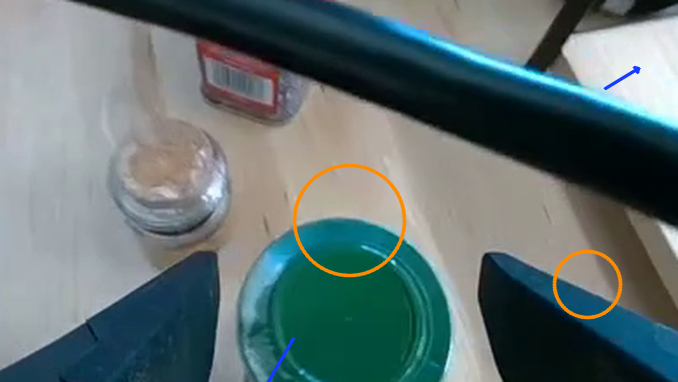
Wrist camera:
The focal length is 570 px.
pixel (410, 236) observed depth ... 24.3 centimeters.
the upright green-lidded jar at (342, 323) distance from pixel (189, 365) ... 3.9 centimeters.
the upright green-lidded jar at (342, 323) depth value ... 11.6 centimeters.
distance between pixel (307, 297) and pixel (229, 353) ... 10.9 centimeters.
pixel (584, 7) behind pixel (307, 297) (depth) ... 9.5 centimeters.
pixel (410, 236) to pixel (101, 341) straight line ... 18.5 centimeters.
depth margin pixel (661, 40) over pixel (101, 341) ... 17.9 centimeters.
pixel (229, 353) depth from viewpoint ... 21.3 centimeters.
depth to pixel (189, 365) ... 8.4 centimeters.
